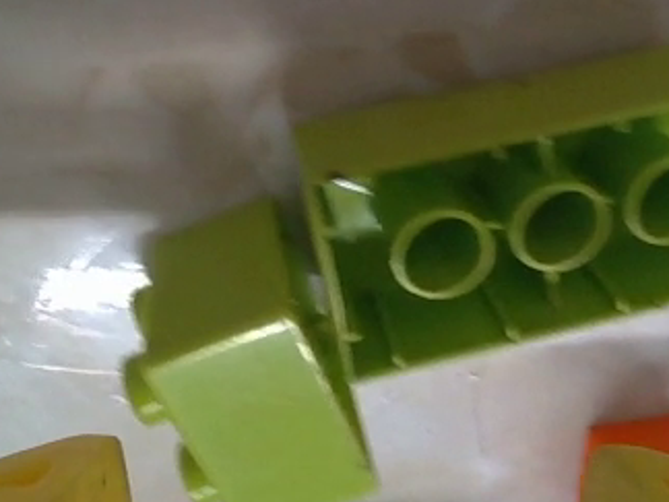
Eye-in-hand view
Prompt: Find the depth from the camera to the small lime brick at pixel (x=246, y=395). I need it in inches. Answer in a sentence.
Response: That's 3.9 inches.

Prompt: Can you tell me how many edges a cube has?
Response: A cube has 12 edges.

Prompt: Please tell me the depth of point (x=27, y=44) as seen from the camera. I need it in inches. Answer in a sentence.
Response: I'd say 4.1 inches.

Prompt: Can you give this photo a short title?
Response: Two lime green toy bricks

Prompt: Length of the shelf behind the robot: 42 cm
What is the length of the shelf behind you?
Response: 42 cm

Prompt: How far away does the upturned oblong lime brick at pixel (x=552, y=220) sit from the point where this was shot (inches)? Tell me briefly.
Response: Close to 4.3 inches.

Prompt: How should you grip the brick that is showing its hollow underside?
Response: Pinch it across its long sides

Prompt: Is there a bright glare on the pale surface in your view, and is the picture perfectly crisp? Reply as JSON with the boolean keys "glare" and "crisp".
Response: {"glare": true, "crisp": false}

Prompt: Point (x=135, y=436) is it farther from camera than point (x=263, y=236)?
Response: Yes.

